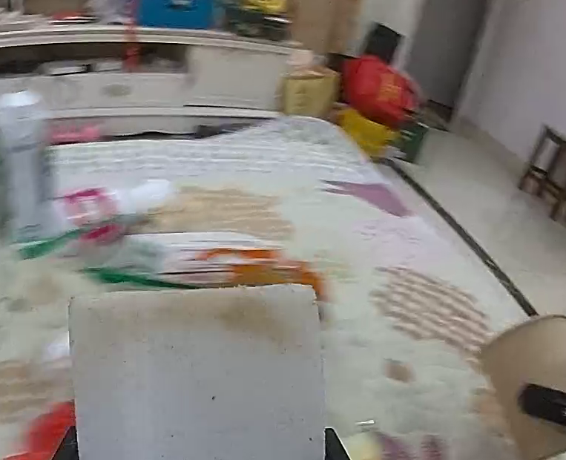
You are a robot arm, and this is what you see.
Taking 0.76m as the threshold, is the surface at (387, 303) beyond it from the camera?
Answer: nope
Taking 3m as the threshold, is the surface at (445, 7) beyond it from the camera?
Answer: yep
Taking 1m as the threshold, is the surface at (468, 232) beyond it from the camera?
Answer: yep
Taking 0.07m as the threshold, is the surface at (302, 404) beyond it from the camera?
Answer: yep
Taking 4m as the threshold, is the surface at (377, 138) beyond it from the camera?
Answer: nope
